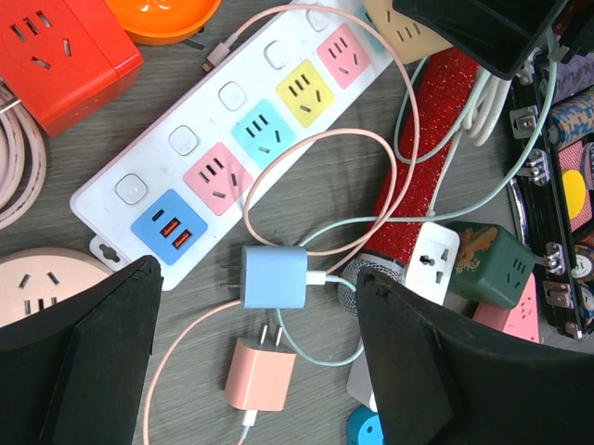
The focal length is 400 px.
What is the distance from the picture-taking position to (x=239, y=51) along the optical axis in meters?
0.246

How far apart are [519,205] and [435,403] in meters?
0.392

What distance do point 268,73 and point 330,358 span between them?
0.226m

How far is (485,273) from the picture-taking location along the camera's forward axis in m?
0.329

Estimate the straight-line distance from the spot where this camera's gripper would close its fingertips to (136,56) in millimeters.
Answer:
127

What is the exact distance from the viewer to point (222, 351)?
0.287 meters

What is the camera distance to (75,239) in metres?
0.235

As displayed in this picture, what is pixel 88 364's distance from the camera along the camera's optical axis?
0.083 metres

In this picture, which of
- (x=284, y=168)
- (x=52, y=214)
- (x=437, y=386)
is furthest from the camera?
(x=284, y=168)

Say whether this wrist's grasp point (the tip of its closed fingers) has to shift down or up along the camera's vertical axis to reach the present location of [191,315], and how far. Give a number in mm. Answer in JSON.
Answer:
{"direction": "down", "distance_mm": 46}

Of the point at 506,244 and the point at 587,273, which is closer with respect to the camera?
the point at 506,244

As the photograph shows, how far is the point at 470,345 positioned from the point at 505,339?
12 mm

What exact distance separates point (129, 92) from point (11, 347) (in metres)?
0.216

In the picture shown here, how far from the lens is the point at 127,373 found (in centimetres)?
10.8

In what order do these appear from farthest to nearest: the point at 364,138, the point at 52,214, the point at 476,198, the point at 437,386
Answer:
1. the point at 476,198
2. the point at 364,138
3. the point at 52,214
4. the point at 437,386

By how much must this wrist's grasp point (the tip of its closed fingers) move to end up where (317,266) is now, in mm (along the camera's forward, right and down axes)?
(170, 30, 16)

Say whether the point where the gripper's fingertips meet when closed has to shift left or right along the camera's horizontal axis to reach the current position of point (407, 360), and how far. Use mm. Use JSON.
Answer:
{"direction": "right", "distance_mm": 41}

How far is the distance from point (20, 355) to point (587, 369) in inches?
3.02

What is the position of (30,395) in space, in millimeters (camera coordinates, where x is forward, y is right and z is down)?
(61, -43, 28)

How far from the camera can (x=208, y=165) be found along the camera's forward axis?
24.2 centimetres

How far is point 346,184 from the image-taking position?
327 mm

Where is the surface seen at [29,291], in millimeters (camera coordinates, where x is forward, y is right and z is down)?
(200, -142, 37)

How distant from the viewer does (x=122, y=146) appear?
0.244 metres

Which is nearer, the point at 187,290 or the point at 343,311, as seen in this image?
the point at 187,290

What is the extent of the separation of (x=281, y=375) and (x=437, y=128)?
22.1 cm

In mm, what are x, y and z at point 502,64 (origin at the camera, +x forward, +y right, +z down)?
(213, 105, -81)
